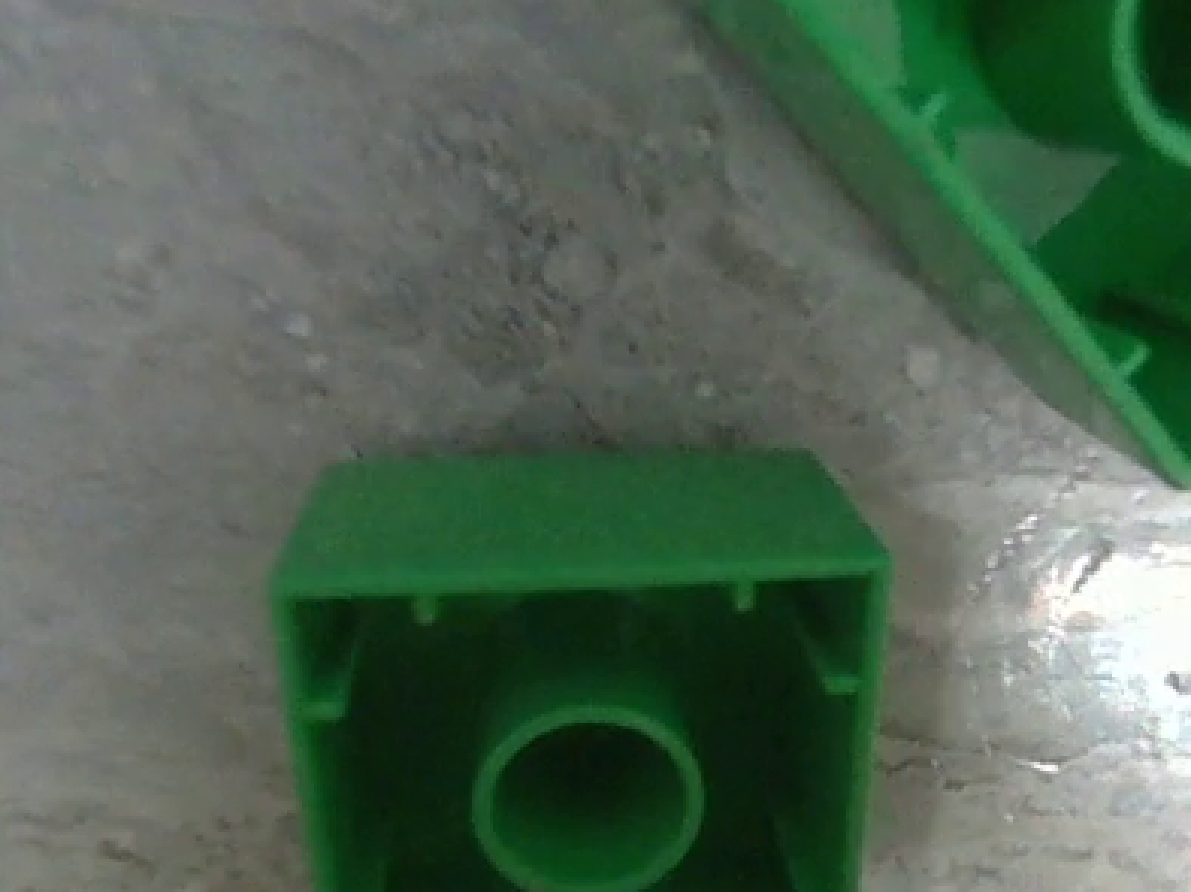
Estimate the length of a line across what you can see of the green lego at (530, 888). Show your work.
Actual size ≈ 3.1 cm
Edges: (315, 888), (856, 888)
Size in the image = 856 - 315 = 541 px
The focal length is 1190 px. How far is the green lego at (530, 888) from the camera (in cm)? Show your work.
Distance from the camera = focal length × actual size / size in the image = 1190 × 3.1 / 541 = 6.8 cm
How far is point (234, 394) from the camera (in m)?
0.08
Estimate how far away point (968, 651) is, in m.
0.09
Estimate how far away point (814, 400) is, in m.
0.08
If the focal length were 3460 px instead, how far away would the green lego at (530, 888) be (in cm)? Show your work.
Distance from the camera = focal length × actual size / size in the image = 3460 × 3.1 / 541 = 19.8 cm
